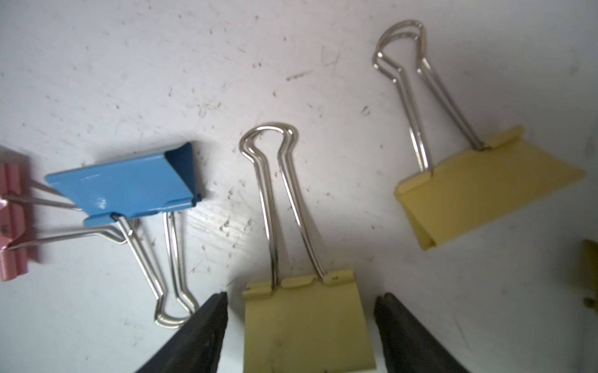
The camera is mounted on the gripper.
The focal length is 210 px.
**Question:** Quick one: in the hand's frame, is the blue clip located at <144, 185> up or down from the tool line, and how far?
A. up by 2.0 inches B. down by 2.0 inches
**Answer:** A

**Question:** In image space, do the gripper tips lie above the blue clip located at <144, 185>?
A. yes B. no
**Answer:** B

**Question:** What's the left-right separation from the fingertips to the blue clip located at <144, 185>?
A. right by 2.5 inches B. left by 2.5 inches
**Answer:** B

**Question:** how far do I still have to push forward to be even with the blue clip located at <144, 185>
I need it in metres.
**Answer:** 0.011 metres

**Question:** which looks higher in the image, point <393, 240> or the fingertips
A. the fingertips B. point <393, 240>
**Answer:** B

